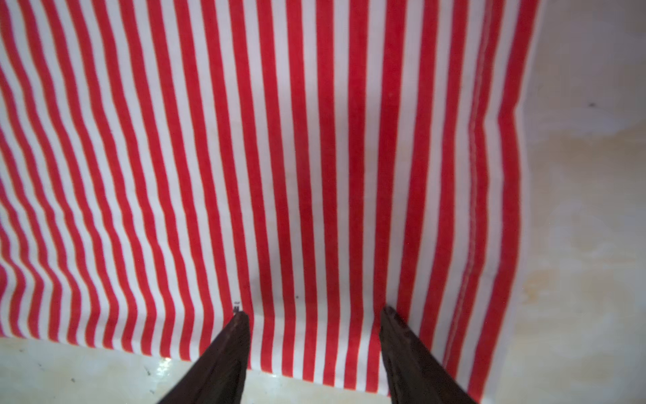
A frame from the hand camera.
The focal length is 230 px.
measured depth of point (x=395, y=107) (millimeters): 77
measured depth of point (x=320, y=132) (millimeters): 81
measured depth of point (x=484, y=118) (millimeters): 75
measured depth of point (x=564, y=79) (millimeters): 69
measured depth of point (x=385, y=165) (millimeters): 82
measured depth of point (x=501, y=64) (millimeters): 70
